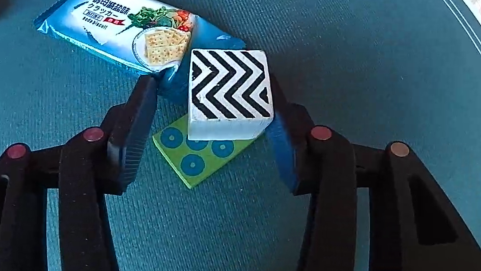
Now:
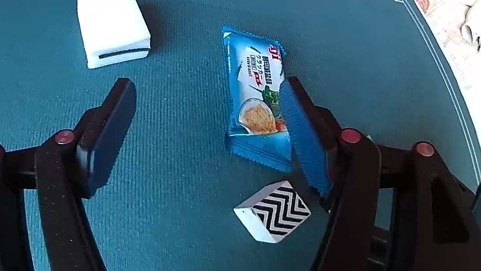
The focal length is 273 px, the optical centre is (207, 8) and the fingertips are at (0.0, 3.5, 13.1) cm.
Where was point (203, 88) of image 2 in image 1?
[37, 42]
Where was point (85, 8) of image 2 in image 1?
out of view
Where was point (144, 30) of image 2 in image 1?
out of view
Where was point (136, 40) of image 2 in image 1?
out of view
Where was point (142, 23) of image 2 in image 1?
out of view
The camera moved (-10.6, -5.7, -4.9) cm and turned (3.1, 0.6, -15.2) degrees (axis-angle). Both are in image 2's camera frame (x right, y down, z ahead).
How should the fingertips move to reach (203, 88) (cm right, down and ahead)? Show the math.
In image 1: (37, 42)
Lens distortion: too large to triangulate
Estimated depth ≈ 19.2 cm
Right of the camera = (x - centre x) · depth / focal length = (203 - 207) · 19.2 / 273 = -0.3 cm
Down from the camera = (y - centre y) · depth / focal length = (88 - 8) · 19.2 / 273 = 5.6 cm
Offset = (right, down, depth) - fingertips = (-0.3, 5.6, 19.2) - (0.0, 3.5, 13.1) = (-0.3, 2.1, 6.1) cm
Between the fingers? no
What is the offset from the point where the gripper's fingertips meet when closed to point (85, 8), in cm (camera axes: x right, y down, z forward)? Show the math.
In image 1: out of view, so can't triangulate
Estimated depth ≈ 17.9 cm
Right of the camera ≈ -8.6 cm
Down from the camera ≈ 0.0 cm
Offset = (right, down, depth) - fingertips = (-8.6, 0.0, 17.9) - (0.0, 3.5, 13.1) = (-8.6, -3.5, 4.8) cm
Between the fingers? no
